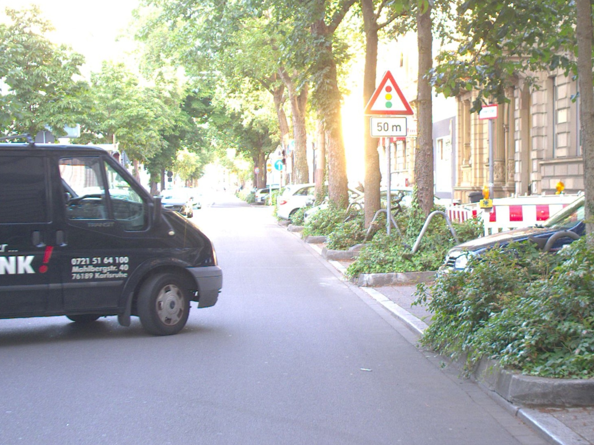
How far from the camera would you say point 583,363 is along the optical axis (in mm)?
9999

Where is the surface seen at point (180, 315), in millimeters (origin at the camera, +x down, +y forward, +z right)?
(939, 14161, -1183)

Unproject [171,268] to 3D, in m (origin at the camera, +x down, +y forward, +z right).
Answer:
(0.46, 14.06, -1.26)

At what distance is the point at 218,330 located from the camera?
15.1 m

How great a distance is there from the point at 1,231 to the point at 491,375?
5006 millimetres

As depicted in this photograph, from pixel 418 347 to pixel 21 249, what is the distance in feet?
12.9

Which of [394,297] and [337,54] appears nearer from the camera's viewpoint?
[394,297]

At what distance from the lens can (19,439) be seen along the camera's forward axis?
8639 millimetres

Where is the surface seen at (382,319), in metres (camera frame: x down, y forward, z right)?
(1.13, 16.33, 0.99)

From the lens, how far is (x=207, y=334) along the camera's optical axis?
48.2 feet

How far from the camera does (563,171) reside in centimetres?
3640

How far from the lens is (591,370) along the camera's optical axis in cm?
971

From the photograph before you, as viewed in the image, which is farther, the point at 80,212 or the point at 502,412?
the point at 80,212

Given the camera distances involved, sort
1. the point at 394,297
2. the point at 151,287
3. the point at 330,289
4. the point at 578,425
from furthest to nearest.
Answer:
the point at 330,289
the point at 394,297
the point at 151,287
the point at 578,425

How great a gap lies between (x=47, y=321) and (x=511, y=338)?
4.87m

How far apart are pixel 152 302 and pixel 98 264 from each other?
0.96 metres

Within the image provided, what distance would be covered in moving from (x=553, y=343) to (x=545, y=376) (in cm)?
46

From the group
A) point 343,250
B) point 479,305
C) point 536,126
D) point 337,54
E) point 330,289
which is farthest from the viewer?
point 536,126

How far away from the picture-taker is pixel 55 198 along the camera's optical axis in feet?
43.7

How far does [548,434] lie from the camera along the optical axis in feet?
29.3

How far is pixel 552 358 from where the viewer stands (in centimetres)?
1032

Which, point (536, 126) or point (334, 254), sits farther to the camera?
point (536, 126)

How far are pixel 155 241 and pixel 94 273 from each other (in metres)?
0.74
